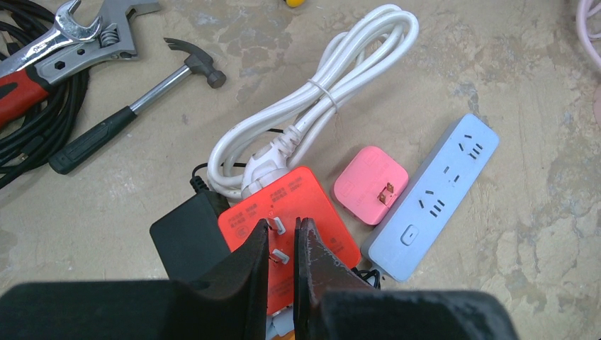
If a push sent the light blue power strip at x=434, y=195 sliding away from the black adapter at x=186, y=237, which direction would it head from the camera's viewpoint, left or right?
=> Right
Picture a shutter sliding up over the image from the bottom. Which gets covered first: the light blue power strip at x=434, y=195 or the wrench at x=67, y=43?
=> The light blue power strip
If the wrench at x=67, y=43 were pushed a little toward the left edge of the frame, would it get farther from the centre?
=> Yes
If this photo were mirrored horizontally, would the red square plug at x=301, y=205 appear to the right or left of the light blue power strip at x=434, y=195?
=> Right
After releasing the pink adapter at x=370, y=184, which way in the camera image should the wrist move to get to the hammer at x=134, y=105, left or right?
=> Left
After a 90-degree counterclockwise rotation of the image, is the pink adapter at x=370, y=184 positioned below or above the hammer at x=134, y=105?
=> Above
